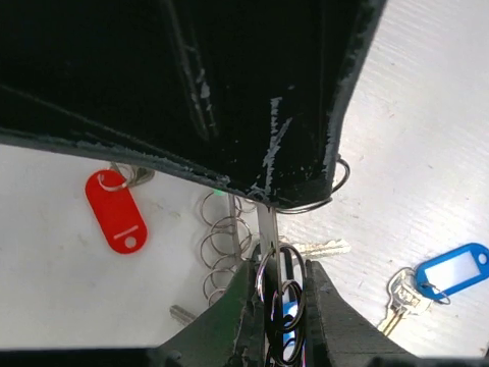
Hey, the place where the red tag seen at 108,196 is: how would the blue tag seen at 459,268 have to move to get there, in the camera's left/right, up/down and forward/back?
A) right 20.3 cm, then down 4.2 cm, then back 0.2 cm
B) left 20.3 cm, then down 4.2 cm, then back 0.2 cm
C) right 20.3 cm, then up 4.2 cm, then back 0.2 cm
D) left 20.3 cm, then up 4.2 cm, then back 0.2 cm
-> D)
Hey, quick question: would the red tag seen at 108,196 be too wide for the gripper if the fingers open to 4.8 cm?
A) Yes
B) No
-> B)
